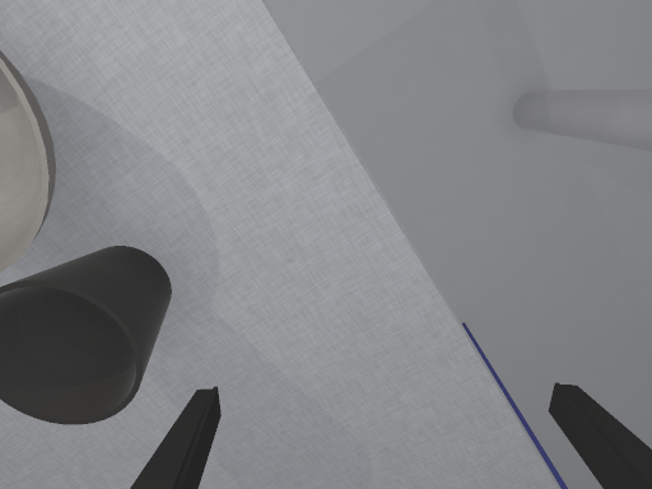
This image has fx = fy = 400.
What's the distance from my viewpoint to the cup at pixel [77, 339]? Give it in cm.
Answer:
24.8 centimetres
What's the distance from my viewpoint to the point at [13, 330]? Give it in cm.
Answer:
21.4 centimetres
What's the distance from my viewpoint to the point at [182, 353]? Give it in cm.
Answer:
28.7 centimetres
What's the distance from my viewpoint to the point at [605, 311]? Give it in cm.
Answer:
116.1 centimetres
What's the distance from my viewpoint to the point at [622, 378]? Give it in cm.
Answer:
124.6 centimetres
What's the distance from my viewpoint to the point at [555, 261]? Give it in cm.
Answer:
110.4 centimetres
